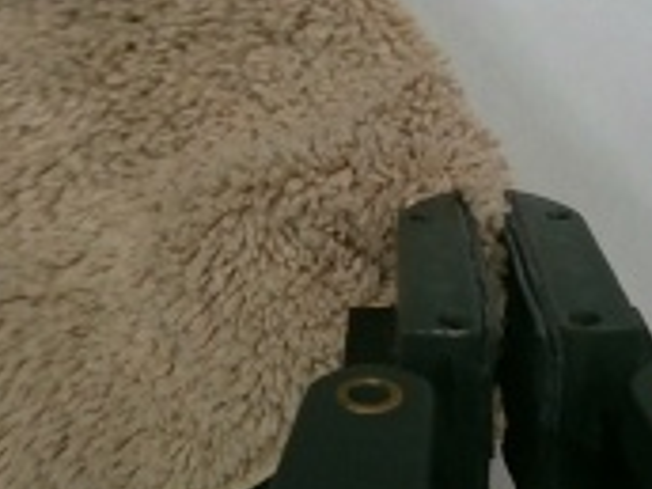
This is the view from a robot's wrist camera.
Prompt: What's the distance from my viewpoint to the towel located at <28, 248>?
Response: approximately 135 millimetres

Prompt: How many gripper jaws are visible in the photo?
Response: Two jaws

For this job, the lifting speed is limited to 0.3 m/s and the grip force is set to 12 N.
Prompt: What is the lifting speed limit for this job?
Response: The lifting speed limit is 0.3 m/s.

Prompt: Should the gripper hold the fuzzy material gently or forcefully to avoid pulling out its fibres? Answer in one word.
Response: Gently

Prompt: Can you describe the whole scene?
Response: A fluffy tan fabric fills most of the left side of the view, lying against a plain pale surface. At the lower right, a dark gripper is positioned at the fabric's edge, with some of the material between its jaws.

